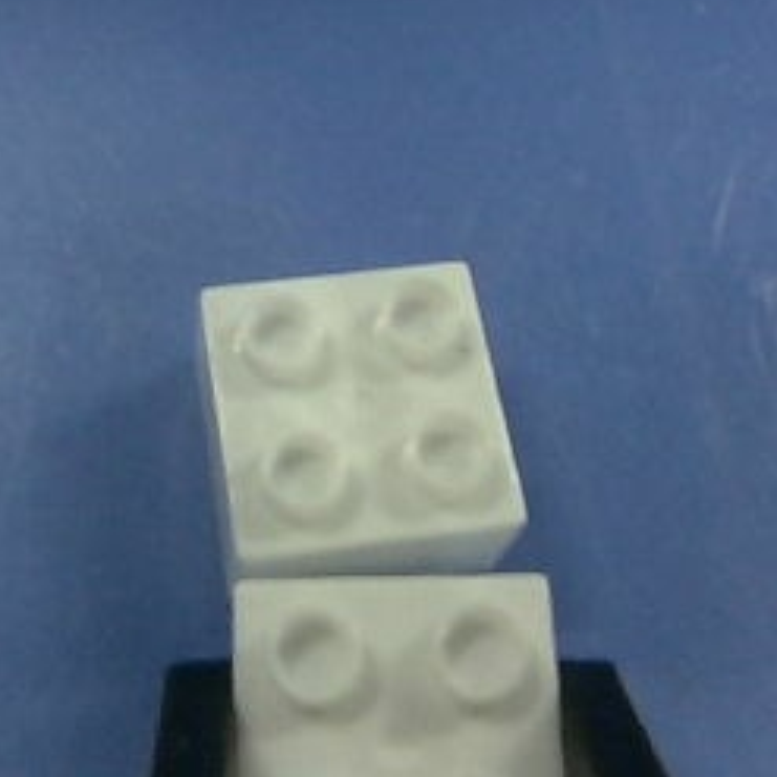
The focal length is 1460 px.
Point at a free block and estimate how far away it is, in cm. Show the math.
Location: (363, 460)
Edges: (217, 441), (502, 410)
Span in pixels = sqrt((502 - 217)^2 + (441 - 410)^2) = 287 px
Real span ≈ 3.2 cm
Distance = focal length * real span / span in pixels = 1460 * 3.2 / 287 = 16.3 cm
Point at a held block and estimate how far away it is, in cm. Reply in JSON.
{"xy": [397, 743], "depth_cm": 14.0}
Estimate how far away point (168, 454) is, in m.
0.180
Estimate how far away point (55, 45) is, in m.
0.206
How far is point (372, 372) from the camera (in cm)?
16.5
